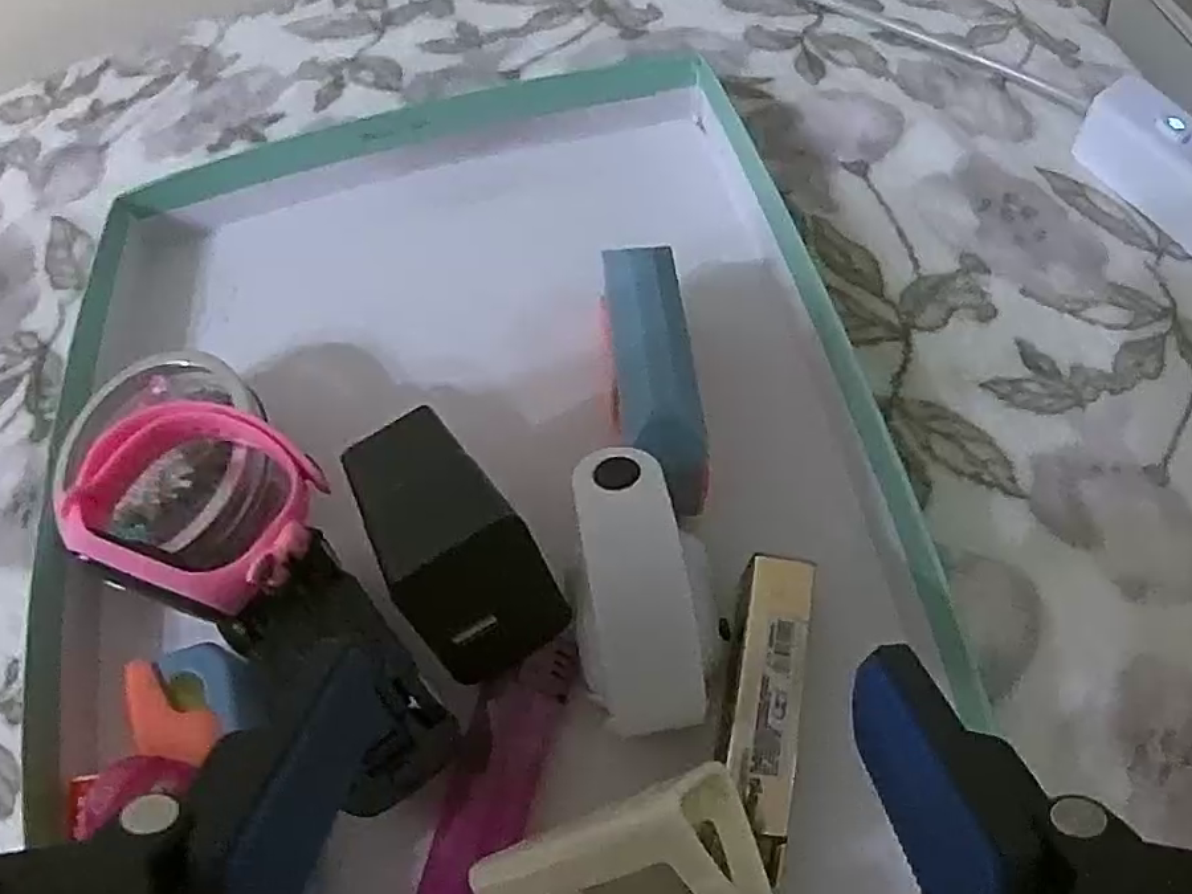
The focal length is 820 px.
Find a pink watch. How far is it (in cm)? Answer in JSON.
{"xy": [145, 436], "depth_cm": 17.7}
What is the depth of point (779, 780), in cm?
15.8
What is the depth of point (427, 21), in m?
0.354
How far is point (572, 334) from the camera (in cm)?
24.6
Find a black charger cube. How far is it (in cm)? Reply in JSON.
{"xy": [461, 567], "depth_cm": 15.9}
